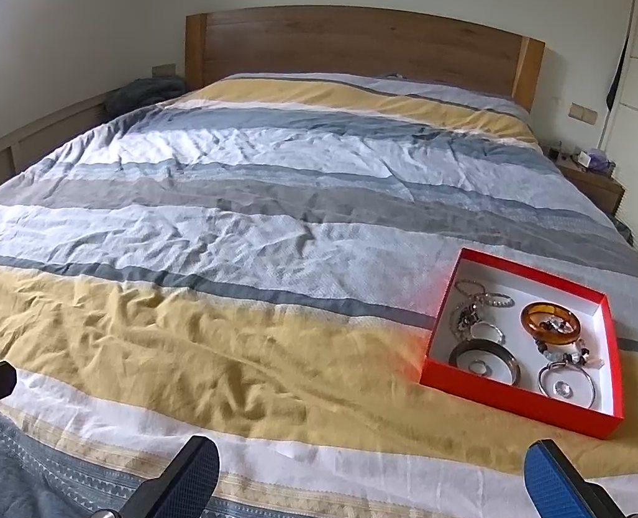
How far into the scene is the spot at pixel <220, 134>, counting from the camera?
approximately 42.3 inches
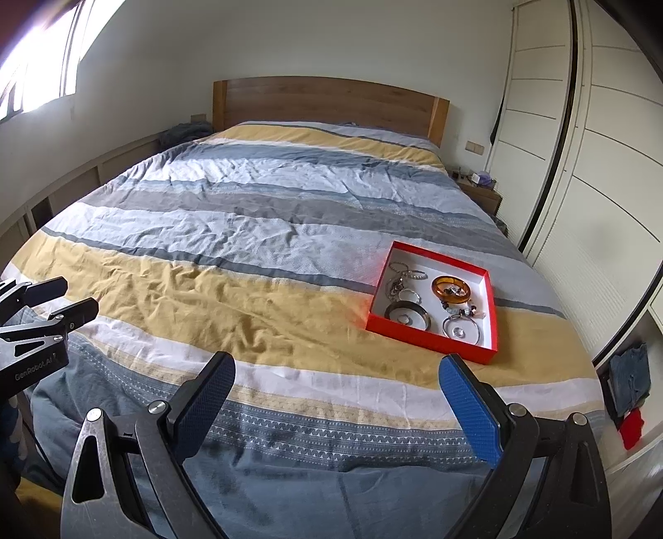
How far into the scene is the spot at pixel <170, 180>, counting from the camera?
approximately 30.5 inches
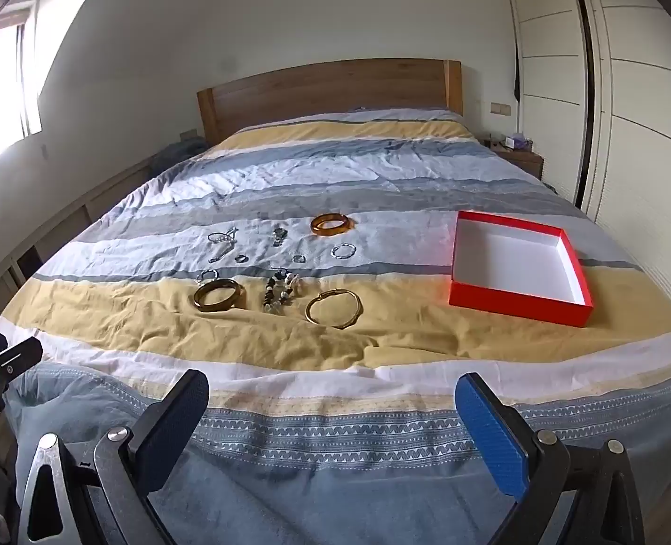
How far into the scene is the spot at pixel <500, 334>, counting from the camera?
approximately 11.6 inches
